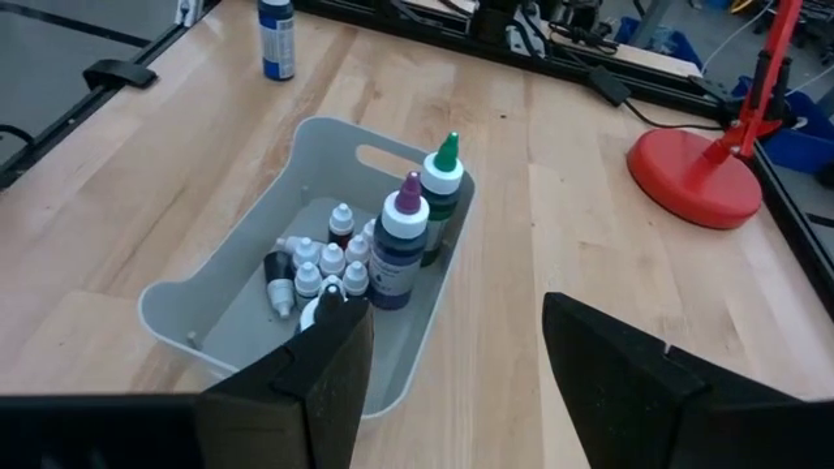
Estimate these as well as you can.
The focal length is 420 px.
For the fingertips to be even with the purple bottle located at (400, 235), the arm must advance 141 mm.
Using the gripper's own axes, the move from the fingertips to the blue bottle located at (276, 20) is 151 mm left, 113 mm up and 364 mm forward.
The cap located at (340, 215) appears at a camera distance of 305 mm.
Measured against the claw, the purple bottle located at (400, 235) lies left.
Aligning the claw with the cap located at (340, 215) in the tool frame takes 68 mm left and 36 mm down.
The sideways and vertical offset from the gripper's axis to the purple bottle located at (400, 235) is 22 mm left and 31 mm down.
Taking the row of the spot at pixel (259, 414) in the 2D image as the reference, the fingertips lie above it.
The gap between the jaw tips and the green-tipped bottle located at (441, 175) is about 170 mm.
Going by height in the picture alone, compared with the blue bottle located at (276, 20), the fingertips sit lower.
